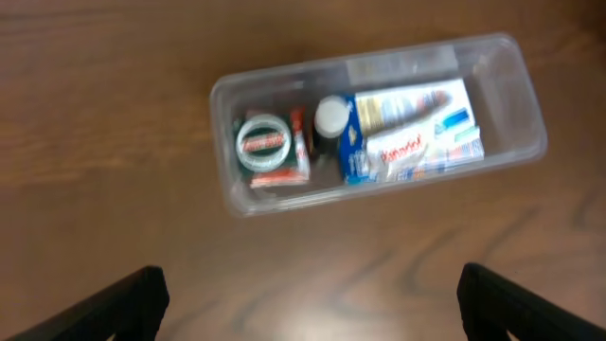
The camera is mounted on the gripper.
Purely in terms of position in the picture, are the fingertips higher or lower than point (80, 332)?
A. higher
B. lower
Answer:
A
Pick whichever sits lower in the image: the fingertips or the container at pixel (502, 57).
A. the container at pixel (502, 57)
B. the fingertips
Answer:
B
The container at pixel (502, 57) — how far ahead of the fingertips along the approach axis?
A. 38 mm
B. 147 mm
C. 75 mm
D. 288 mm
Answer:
D
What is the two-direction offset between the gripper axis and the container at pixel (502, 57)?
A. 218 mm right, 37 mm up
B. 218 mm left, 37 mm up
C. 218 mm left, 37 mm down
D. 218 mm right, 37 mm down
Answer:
A
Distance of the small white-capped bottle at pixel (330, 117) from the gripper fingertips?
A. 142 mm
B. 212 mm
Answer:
B
